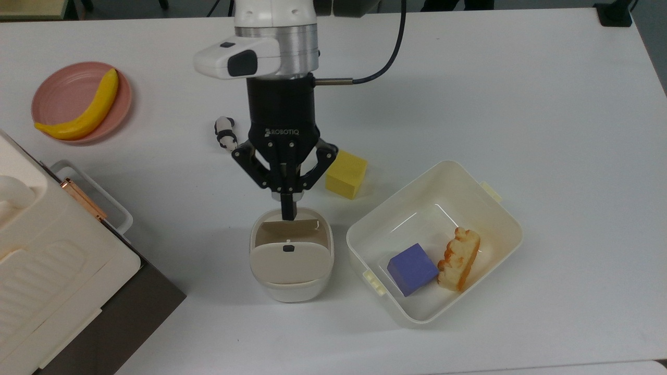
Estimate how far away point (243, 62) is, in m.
0.455
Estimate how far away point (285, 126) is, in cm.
50.4
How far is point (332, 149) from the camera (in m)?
0.539
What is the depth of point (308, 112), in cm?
51.3
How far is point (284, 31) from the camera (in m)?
0.461
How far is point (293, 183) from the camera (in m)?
0.553
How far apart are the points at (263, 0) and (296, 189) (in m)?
0.214
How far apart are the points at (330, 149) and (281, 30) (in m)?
0.144
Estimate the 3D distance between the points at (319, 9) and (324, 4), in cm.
1.1
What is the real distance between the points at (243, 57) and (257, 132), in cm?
10.5
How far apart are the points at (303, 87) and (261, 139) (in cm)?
8.4
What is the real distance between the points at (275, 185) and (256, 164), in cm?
3.4
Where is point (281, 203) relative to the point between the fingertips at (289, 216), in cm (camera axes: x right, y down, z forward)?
-0.9, -1.7, -1.3
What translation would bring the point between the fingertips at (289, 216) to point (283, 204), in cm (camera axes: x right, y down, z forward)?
-0.6, -1.6, -1.8
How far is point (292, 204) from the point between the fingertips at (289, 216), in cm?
2.4
